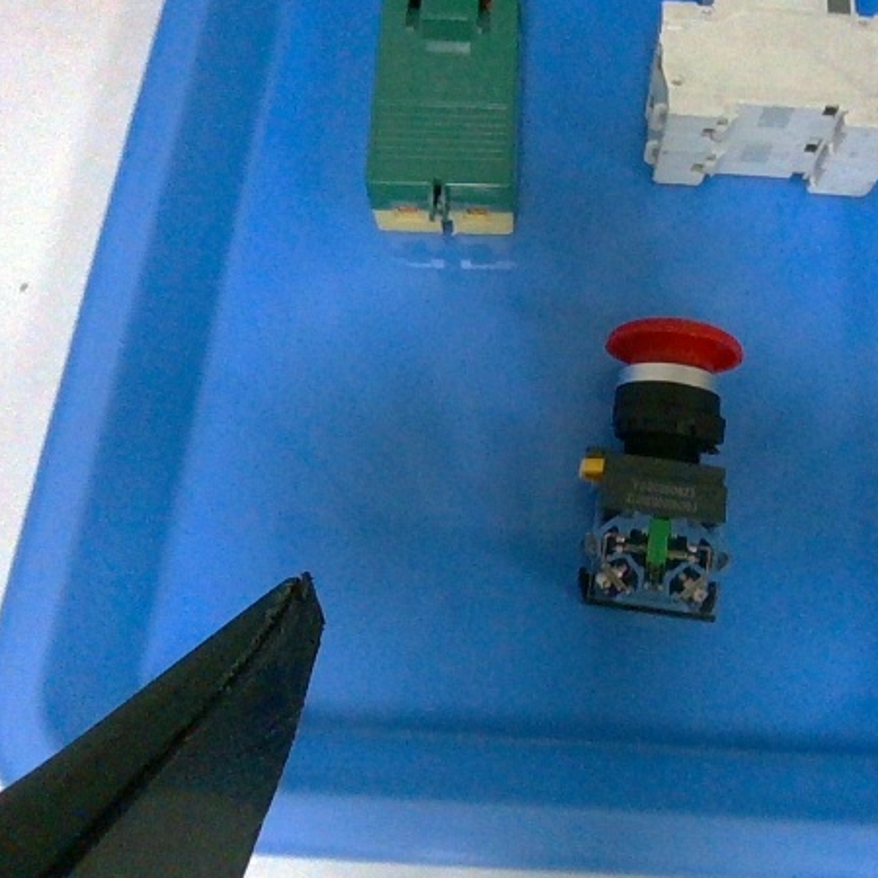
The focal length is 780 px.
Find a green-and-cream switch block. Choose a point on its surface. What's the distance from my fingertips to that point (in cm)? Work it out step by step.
Where the fingertips would meet: pixel (622, 585), depth ≈ 10.2 cm
Green-and-cream switch block: pixel (443, 108), depth ≈ 23.0 cm
Ahead = object depth − fingertip depth = 23.0 − 10.2 = 12.8 cm
Right of the fingertips ≈ -4.1 cm
Down from the fingertips ≈ -11.4 cm
Total distance = √(ahead² + right² + down²) = √(12.8² + (-4.1)² + (-11.4)²) = 17.6 cm
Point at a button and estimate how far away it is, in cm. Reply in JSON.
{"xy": [662, 486], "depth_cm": 19.3}
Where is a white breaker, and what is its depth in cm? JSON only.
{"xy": [779, 96], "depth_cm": 22.6}
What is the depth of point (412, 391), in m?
0.235
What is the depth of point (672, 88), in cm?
22.7
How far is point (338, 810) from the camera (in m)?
0.176
